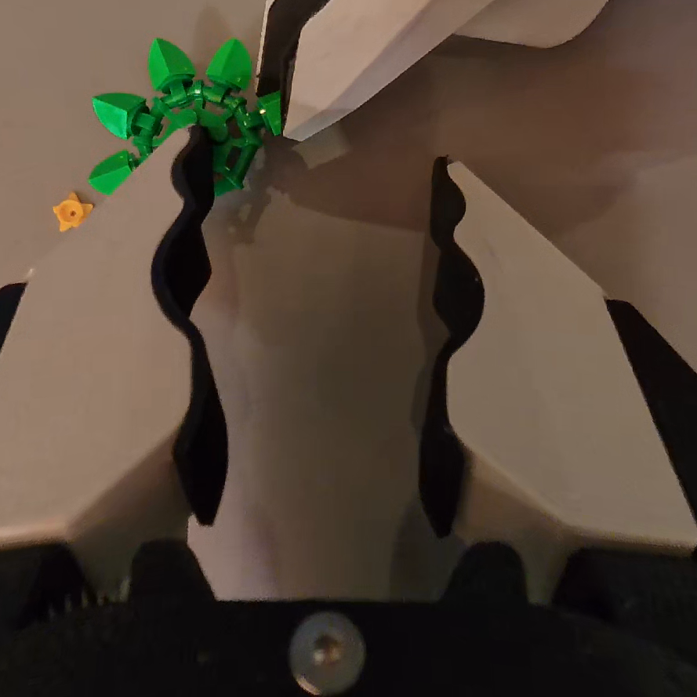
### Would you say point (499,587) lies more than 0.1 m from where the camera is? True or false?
False.

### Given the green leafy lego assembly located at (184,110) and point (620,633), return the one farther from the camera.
The green leafy lego assembly located at (184,110).

